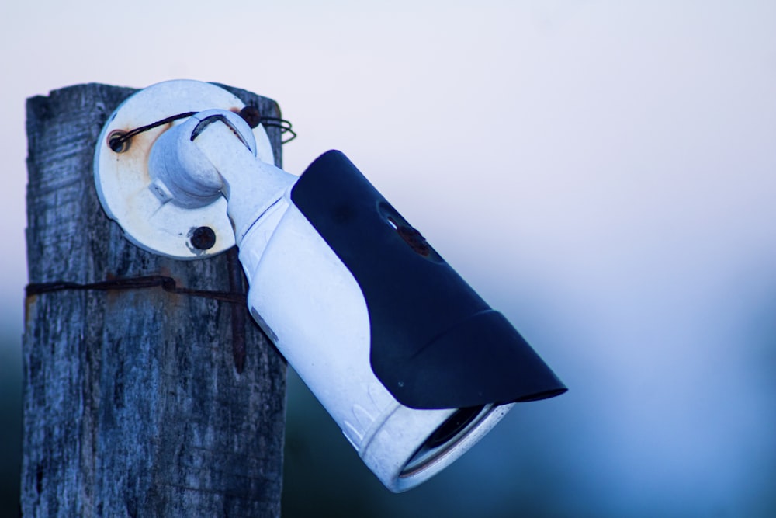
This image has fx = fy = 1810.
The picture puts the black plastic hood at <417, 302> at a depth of 64.6 cm.
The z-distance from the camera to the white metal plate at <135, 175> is 74.8 cm.
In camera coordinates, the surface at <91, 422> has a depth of 72.1 cm.
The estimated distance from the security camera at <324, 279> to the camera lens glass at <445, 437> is 7.3 cm.
